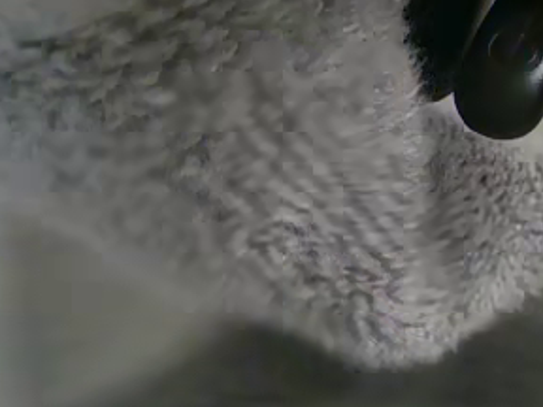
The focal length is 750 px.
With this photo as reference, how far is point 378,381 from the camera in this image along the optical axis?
53.7 cm

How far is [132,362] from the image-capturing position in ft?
1.898

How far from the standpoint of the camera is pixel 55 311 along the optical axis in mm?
600

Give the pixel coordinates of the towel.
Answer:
[274, 144]

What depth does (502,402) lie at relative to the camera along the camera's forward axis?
0.513m

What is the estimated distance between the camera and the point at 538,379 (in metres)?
0.511
